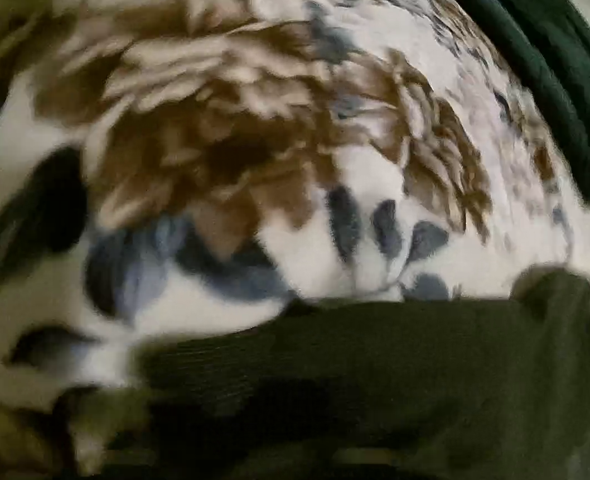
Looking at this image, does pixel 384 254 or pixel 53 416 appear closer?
pixel 53 416

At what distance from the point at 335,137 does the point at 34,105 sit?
114mm

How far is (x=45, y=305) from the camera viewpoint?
75 mm

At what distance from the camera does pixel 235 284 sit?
9.7cm

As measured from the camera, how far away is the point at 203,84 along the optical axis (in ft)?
0.375

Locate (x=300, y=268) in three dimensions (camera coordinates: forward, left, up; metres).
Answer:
(0.107, -0.002, -0.009)

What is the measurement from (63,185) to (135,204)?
24 millimetres

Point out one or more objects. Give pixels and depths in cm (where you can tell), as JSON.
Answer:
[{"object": "dark olive garment", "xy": [380, 370]}, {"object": "dark green folded cloth", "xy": [575, 91]}, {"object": "floral bedspread", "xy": [240, 119], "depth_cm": 11.5}]

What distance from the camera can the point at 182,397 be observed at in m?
0.085

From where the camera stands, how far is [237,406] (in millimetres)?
87

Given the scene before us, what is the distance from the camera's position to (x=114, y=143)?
3.66 inches

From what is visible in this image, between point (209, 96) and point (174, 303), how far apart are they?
2.95 inches

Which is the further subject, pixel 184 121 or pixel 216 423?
pixel 184 121

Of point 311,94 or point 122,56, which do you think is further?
point 311,94

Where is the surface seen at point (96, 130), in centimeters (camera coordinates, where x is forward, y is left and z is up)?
(9.2, 6.1, 3.8)

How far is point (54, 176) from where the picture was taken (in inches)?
3.26

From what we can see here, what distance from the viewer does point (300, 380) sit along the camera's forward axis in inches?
3.67

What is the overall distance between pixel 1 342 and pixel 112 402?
0.039 meters
